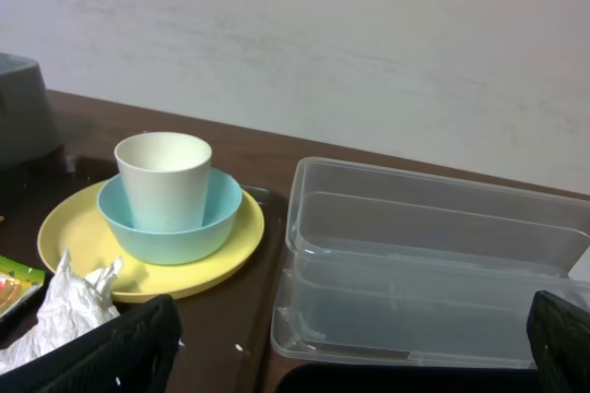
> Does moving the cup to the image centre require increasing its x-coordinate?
yes
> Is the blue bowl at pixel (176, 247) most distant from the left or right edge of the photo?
right
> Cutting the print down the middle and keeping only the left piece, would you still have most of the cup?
yes
